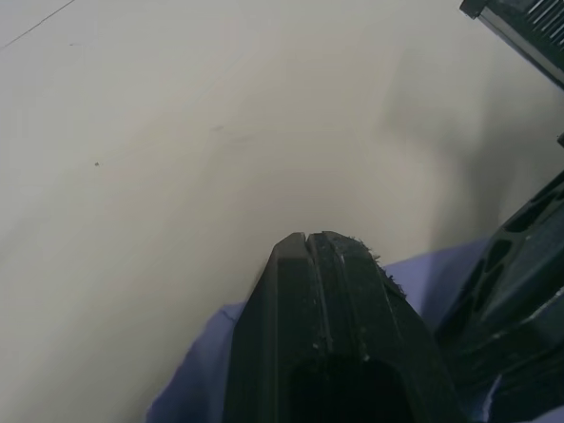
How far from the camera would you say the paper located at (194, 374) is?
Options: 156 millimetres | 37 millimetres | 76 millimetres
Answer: 76 millimetres
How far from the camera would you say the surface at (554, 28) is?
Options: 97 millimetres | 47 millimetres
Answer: 97 millimetres
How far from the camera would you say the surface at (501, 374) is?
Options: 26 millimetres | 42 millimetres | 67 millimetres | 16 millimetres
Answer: 67 millimetres
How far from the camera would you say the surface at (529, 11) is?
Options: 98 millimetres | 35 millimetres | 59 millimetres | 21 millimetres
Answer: 98 millimetres
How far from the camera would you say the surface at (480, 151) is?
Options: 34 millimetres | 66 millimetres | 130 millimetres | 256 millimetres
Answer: 130 millimetres
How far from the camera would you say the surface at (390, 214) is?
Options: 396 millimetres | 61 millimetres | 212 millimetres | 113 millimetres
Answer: 113 millimetres
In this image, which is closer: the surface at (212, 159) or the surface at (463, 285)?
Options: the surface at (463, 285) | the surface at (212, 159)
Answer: the surface at (463, 285)
